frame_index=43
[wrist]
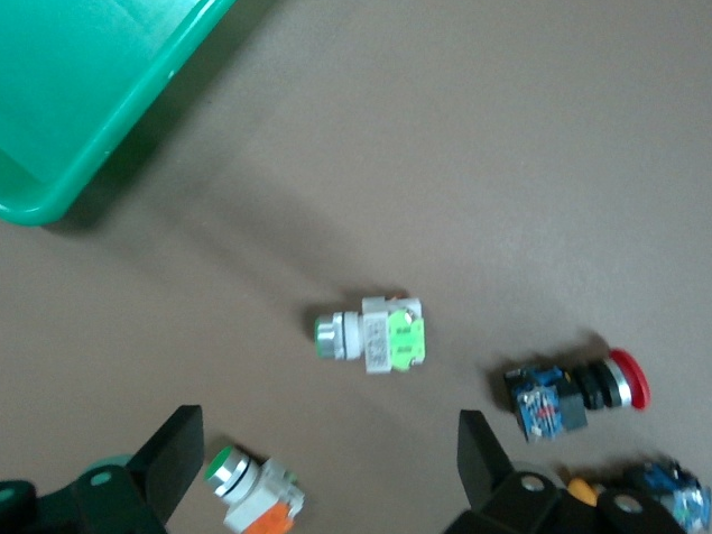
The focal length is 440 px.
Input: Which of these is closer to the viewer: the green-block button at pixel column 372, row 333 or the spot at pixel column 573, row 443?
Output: It looks like the green-block button at pixel column 372, row 333 is nearer.
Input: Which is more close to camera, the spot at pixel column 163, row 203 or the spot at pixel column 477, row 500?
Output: The spot at pixel column 477, row 500 is in front.
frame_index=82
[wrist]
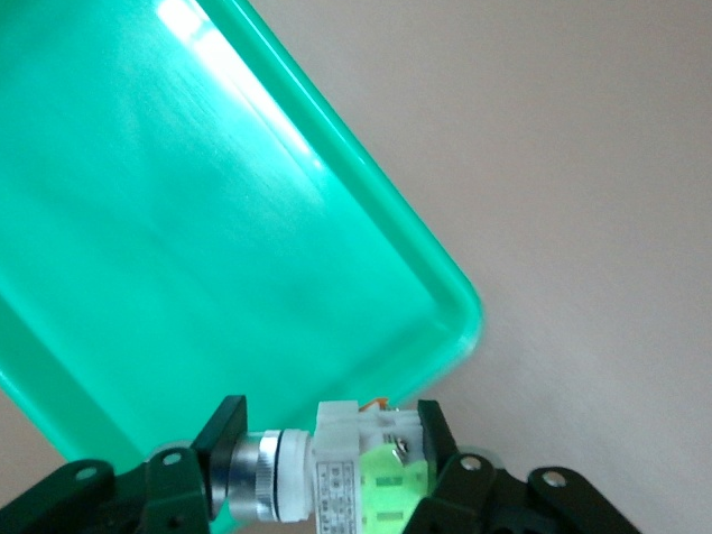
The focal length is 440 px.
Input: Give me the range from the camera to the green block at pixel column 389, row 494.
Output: Approximately 129mm.
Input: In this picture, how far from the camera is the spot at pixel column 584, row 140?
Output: Somewhere near 253mm.
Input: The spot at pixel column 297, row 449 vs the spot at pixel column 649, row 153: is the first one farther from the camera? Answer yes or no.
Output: No
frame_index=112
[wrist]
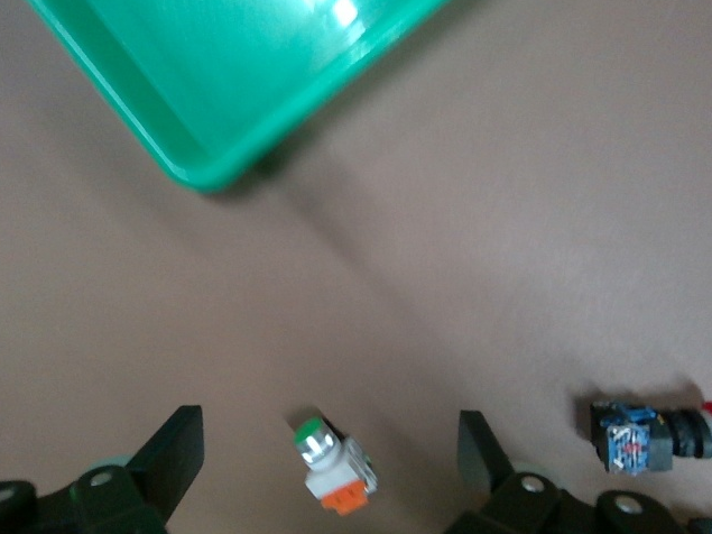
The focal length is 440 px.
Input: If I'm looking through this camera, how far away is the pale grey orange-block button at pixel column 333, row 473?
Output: Roughly 290mm.
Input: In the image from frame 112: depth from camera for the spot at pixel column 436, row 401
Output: About 299mm from the camera.
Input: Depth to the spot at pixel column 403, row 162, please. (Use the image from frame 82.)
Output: Somewhere near 257mm.
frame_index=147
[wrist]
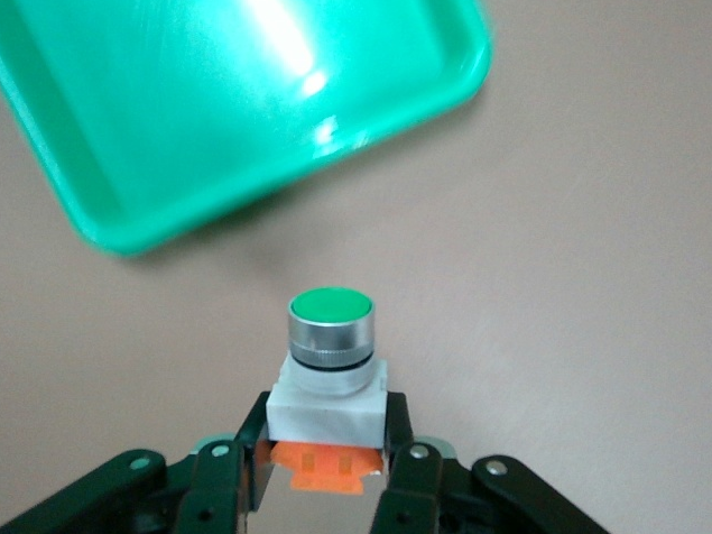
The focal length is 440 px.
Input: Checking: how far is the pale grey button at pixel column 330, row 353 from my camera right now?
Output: About 124mm from the camera.
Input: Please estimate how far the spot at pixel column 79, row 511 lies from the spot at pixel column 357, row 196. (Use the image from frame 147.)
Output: About 205mm apart.
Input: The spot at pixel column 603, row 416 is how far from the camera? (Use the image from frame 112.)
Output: That's 273mm.
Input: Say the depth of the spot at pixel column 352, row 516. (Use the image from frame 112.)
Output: I'd estimate 331mm.
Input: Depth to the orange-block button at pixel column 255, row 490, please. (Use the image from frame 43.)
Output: It's about 271mm away.
